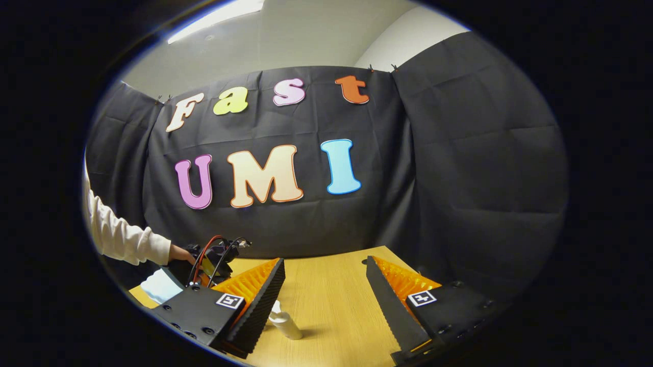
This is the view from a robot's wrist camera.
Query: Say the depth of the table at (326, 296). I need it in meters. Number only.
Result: 0.469
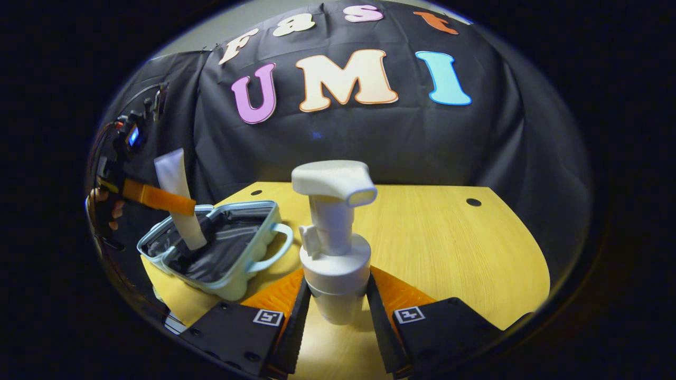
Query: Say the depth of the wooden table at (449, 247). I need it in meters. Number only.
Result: 0.302
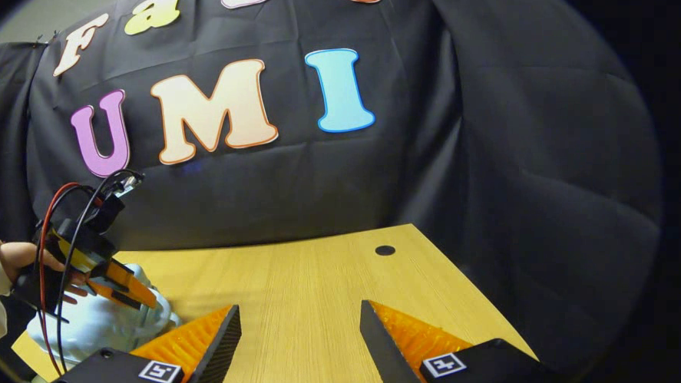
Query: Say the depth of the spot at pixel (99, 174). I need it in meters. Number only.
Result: 0.536
